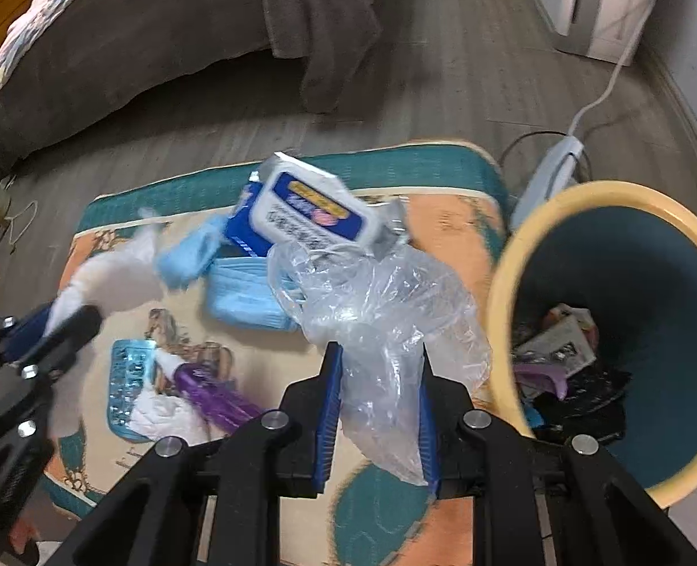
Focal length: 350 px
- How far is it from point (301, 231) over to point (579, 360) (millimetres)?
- ~370 millimetres
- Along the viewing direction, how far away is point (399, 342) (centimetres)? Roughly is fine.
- ~10 centimetres
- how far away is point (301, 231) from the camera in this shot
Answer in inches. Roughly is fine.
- ~10 inches
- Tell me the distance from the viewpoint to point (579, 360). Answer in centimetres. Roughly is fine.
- ~37 centimetres
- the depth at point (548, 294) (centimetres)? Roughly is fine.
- ~39 centimetres
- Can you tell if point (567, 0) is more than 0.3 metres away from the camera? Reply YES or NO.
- YES
